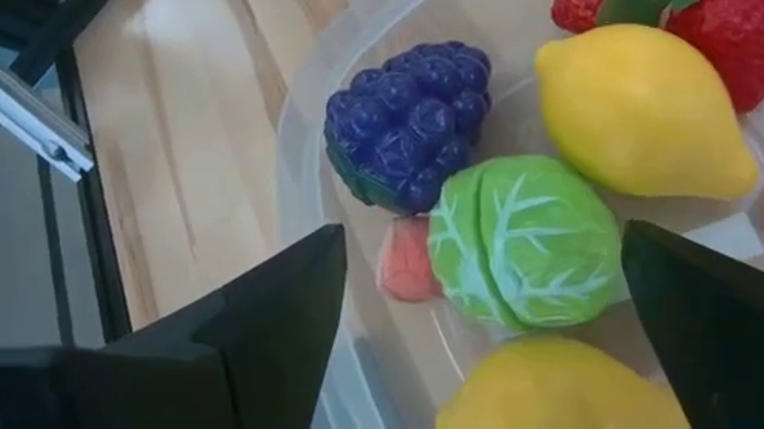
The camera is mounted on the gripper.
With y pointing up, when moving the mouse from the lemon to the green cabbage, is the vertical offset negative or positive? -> negative
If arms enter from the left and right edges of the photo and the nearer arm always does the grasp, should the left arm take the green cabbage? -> no
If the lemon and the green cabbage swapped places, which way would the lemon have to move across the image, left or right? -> left
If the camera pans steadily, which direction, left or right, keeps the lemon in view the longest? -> right
